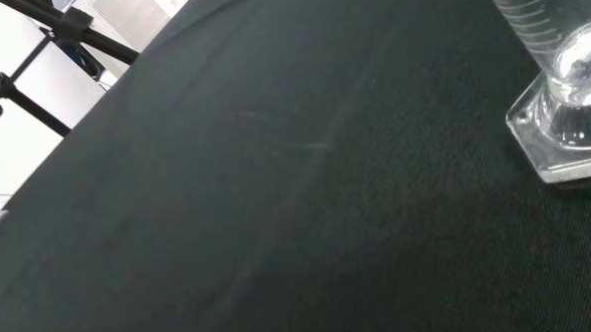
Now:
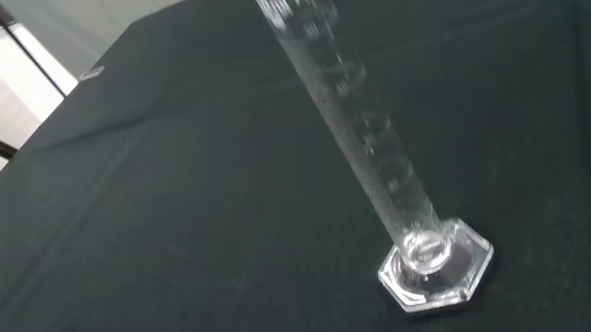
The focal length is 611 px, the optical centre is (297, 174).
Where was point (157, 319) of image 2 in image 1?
[215, 202]
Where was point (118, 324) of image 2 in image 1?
[175, 212]
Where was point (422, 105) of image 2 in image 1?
out of view
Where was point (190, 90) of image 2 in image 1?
out of view
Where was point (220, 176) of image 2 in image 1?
[323, 23]
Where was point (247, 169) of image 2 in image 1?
[357, 6]
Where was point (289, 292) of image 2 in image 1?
[390, 147]
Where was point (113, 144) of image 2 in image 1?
[221, 24]
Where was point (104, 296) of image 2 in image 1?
[170, 181]
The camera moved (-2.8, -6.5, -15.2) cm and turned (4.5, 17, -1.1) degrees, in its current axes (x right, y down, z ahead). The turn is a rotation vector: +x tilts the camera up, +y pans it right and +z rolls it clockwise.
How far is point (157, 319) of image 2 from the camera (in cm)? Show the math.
Match in image 1: (215, 202)
Lens distortion: small
Without the rotation = (215, 202) rotated by (-4.5, -17, 1.1) degrees = (14, 252)
Shift in x = 14 - 157 = -143 px
Pixels from centre = 14 - 297 = -283 px
Depth = (focal length * move right - pixels from centre * move ahead) / shift = (611 * (-2.8) - (-283) * (-15.2)) / (-143) = (-1710.8 - 4301.6) / (-143) = -6012.4 / (-143) = 42.0 cm
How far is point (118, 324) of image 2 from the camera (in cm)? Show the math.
Match in image 1: (175, 212)
Lens distortion: small
Without the rotation = (175, 212) rotated by (-4.5, -17, 1.1) degrees = (-35, 264)
Shift in x = -35 - 118 = -153 px
Pixels from centre = -35 - 297 = -332 px
Depth = (focal length * move right - pixels from centre * move ahead) / shift = (611 * (-2.8) - (-332) * (-15.2)) / (-153) = (-1710.8 - 5046.4) / (-153) = -6757.2 / (-153) = 44.2 cm
